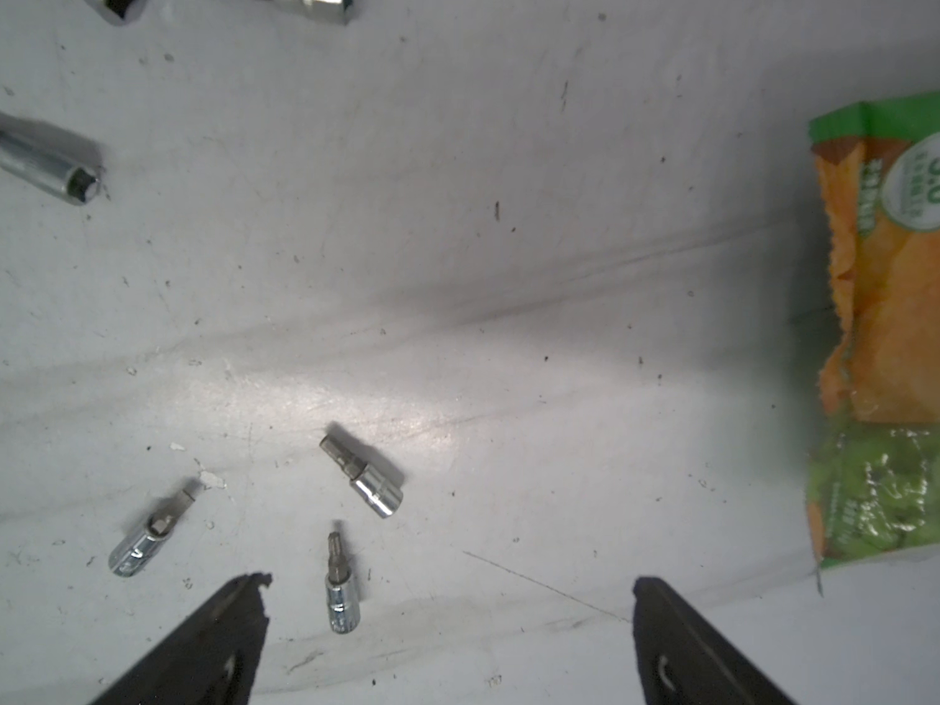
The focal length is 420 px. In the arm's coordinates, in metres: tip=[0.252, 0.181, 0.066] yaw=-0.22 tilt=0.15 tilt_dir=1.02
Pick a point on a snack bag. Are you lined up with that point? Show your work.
Snack bag: at (937, 459)
Going straight down, the gripper lands at: (446, 462)
Error right in the image ≈ 0.133 m
Error up in the image ≈ 0.019 m
Image right, in the arm's axes = (cos(yaw), sin(yaw)) = (cos(-0.22), sin(-0.22)) = (0.976, -0.218)
Image up, in the arm's axes = (-sin(yaw), cos(yaw)) = (0.218, 0.976)
Move = error right × image right + error up × image up = 0.133 × (0.976, -0.218) + 0.019 × (0.218, 0.976) = (0.134, -0.010) m
Goal = tip + move = (0.252, 0.181) + (0.134, -0.010) = (0.386, 0.171) m
Distance to move = √(0.134² + (-0.010)²) = 0.134 m
Lined up (within 0.02 m)? 0.134 ≥ 0.02, so no
